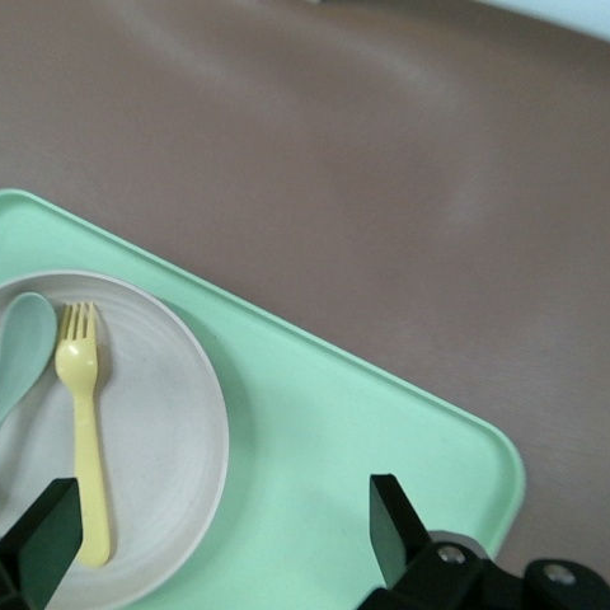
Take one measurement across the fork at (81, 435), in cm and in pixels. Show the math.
True size ≈ 15.7 cm
Edges: (73, 304), (90, 565)
Apparent size = sqrt((90 - 73)^2 + (565 - 304)^2) = 262 px
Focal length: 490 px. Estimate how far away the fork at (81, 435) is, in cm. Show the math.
Distance from the camera = focal length * true size / apparent size = 490 * 15.7 / 262 = 29.4 cm
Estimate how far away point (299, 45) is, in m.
0.32
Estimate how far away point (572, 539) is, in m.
0.28
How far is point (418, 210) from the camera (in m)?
0.30
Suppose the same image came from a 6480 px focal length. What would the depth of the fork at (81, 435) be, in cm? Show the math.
Distance from the camera = focal length * true size / apparent size = 6480 * 15.7 / 262 = 388.3 cm
